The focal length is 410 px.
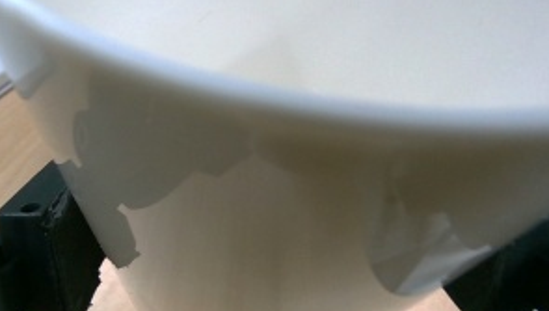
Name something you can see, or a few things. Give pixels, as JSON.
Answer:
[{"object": "cup", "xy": [283, 256]}]

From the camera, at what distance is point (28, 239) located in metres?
0.066

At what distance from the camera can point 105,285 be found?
18.2 centimetres

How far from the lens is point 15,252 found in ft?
0.222

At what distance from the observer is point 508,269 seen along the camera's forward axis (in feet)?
0.247

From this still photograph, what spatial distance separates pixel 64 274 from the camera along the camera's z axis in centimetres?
7.0

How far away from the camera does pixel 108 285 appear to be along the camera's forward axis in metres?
0.182
